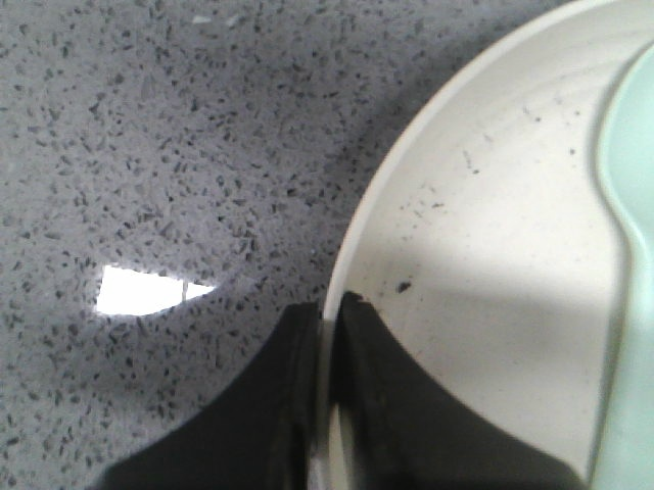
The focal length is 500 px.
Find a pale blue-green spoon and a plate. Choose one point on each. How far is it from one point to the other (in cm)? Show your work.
Pale blue-green spoon: pixel (625, 147), depth ≈ 14.1 cm
Plate: pixel (484, 247), depth ≈ 14.3 cm
Difference across the image ≈ 4.7 cm
Depth difference = 14.3 - 14.1 = 0.2 cm
Straight-line distance = sqrt(difference across the image^2 + depth difference^2) = sqrt(4.7^2 + 0.2^2) = 4.7 cm
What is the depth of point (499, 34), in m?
0.142
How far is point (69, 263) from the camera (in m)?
0.136
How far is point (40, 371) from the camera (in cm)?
13.6
